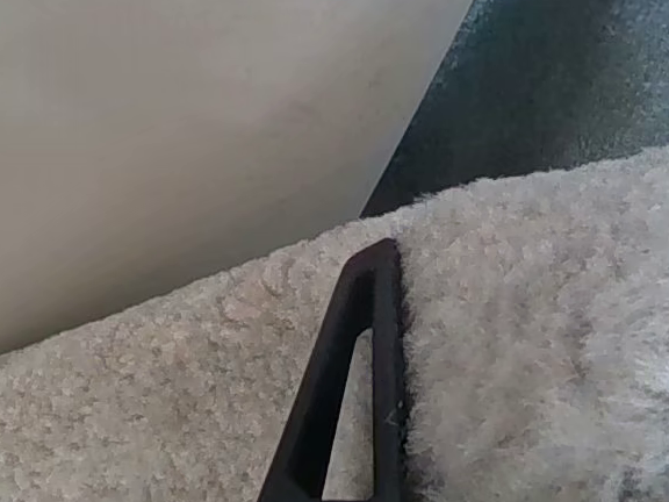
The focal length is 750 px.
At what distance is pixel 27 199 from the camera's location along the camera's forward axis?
16.6 centimetres

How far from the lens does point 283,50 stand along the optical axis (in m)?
0.169

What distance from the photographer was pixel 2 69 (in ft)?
0.474

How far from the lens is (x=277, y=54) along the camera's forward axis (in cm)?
16.9

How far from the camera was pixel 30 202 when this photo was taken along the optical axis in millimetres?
167

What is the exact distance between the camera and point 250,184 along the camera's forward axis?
0.191 meters

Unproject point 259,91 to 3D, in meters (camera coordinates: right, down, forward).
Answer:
(-0.016, -0.036, 0.173)

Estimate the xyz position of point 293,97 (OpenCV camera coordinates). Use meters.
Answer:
(-0.009, -0.036, 0.179)

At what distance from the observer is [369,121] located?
0.641 feet

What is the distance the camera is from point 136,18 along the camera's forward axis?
5.85 inches

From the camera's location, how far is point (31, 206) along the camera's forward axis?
0.550ft

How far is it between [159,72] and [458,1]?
75 mm

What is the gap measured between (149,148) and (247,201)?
3.3cm

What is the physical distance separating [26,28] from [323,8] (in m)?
0.060

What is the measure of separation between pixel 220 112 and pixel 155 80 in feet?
0.058

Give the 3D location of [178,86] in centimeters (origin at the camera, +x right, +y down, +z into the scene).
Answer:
(-3.3, -3.5, 16.3)
